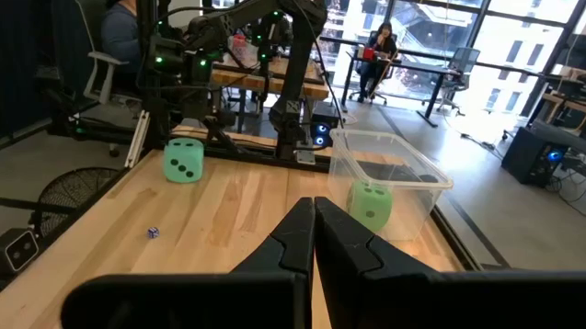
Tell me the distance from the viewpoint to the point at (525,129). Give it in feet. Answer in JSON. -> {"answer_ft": 9.8}
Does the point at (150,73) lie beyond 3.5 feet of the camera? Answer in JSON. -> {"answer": false}
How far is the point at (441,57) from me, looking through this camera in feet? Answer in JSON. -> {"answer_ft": 14.7}
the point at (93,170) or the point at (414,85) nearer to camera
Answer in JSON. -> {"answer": "point at (93,170)"}
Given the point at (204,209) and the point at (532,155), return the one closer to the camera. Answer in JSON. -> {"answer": "point at (204,209)"}
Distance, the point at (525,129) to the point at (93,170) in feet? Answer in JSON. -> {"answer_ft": 12.0}
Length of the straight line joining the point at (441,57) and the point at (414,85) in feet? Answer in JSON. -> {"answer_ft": 1.9}
